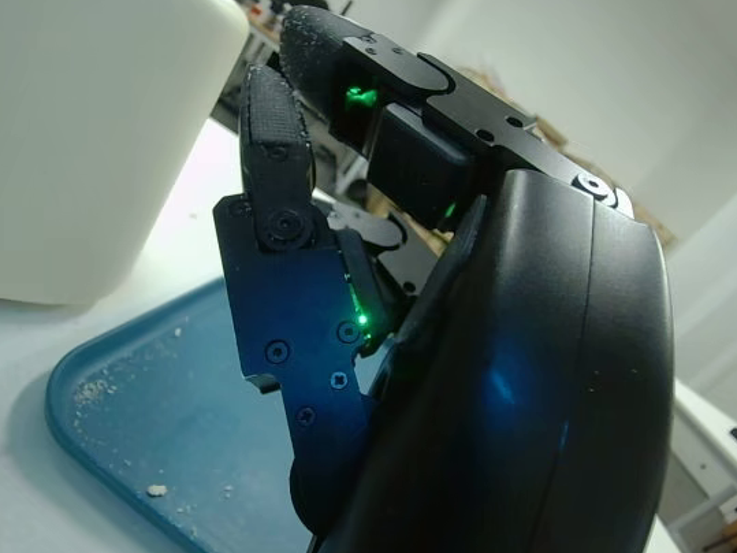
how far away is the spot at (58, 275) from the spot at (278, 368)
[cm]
around 13.8 centimeters
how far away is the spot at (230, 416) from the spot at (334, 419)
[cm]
around 12.7 centimeters
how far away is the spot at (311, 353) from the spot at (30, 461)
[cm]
around 11.3 centimeters
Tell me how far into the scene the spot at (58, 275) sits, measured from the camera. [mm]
around 162 millimeters
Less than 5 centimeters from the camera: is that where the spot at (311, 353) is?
nope
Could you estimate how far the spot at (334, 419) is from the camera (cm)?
around 7.2 centimeters
